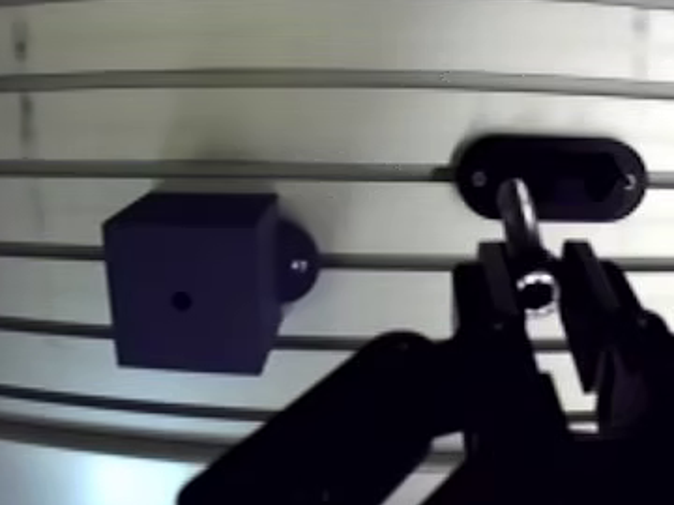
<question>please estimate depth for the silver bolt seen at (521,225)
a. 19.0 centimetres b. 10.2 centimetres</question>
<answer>a</answer>
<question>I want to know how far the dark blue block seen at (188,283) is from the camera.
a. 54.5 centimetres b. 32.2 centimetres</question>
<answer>b</answer>
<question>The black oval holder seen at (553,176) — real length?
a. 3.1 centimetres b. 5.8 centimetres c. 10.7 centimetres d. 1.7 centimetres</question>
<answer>c</answer>
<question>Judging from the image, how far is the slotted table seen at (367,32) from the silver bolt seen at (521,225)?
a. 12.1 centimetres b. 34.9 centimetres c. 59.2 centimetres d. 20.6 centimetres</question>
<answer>d</answer>
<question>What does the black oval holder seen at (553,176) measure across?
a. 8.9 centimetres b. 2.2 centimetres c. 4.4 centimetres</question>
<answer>c</answer>
